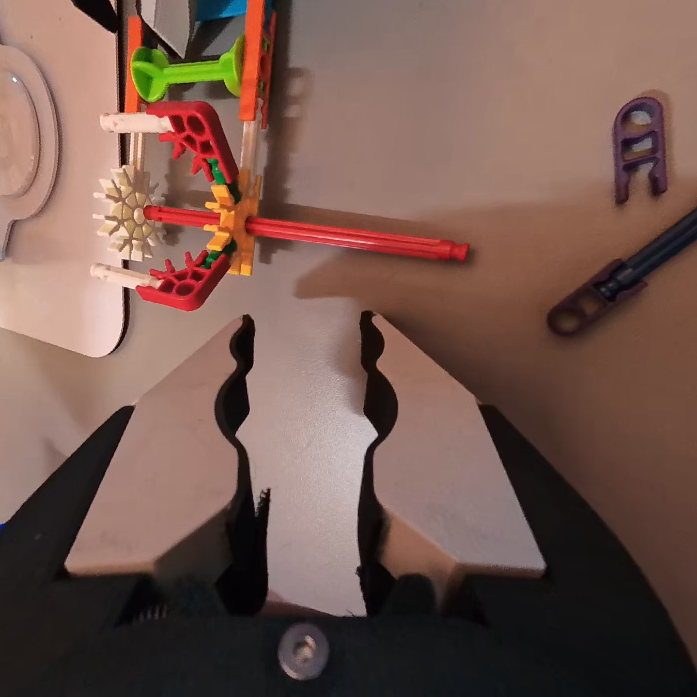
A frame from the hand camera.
1. Give me the range from the camera to the spot at <425, 480>.
7.6 centimeters
2. Measure the spot at <425, 480> to the spot at <371, 39>, straight line.
13.9 centimeters
3. distance from camera to the spot at <339, 213>?
15.4 centimeters
4. How far away does the spot at <273, 507> sit from the point where this was shot?
18.9 centimeters
5. How far does the spot at <552, 637> lie from the point of view of this shot?
5.6 centimeters
6. Between the spot at <517, 528> and the spot at <371, 39>, which is at greater depth?
the spot at <371, 39>
